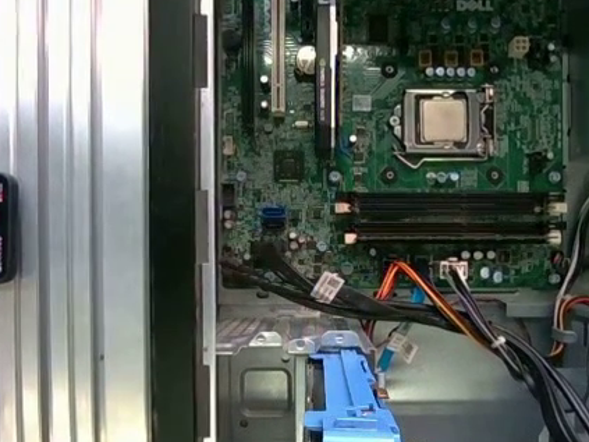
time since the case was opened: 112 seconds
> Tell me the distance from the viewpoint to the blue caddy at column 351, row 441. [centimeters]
12.7
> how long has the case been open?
it's been open for 112 seconds.
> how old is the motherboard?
the photo doesn't show how old it is.
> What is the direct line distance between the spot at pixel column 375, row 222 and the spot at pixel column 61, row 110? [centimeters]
24.5
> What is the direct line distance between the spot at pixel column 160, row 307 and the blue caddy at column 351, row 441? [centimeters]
12.9
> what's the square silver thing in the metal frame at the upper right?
a computer processor in its socket
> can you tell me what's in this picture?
it's a look down into an open desktop computer, with a green motherboard, bundles of cables and a blue plastic part near the bottom, next to a ridged metal surface on the left.
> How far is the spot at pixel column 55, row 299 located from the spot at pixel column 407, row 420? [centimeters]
27.8
